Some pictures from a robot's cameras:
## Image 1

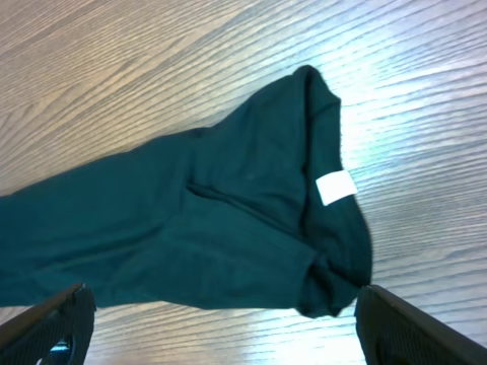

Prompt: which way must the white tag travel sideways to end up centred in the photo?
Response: left

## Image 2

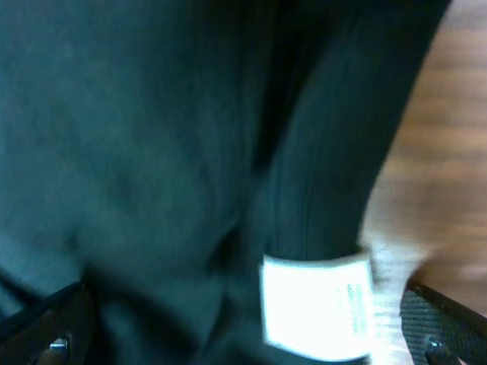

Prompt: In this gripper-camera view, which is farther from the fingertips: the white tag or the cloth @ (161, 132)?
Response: cloth

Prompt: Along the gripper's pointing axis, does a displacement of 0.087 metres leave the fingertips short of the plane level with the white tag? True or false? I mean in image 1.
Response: true

